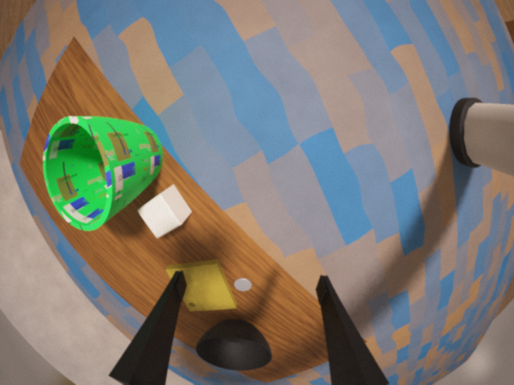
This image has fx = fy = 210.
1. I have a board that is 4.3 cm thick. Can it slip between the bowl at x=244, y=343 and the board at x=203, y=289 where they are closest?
no
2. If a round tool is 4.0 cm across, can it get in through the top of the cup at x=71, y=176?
yes
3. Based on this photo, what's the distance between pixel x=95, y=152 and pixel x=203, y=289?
19.4 cm
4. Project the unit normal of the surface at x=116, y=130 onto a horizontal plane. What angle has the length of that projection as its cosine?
3°
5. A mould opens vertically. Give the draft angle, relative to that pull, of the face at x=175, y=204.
0°
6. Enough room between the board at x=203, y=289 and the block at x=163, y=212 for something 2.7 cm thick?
yes
